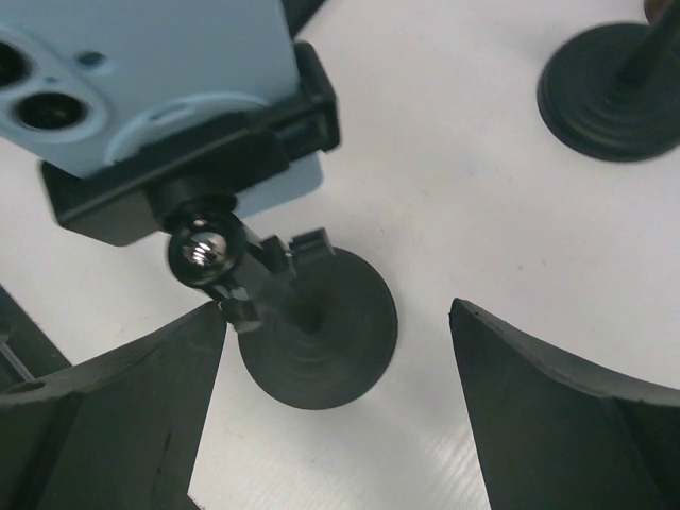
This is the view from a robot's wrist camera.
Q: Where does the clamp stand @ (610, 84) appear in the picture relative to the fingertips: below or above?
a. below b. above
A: b
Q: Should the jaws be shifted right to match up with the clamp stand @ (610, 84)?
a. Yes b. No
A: a
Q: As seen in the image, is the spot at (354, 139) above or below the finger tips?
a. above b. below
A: a
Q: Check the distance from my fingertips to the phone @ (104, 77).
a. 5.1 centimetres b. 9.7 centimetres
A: b
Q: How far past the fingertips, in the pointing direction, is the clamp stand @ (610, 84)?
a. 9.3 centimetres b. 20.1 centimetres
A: b
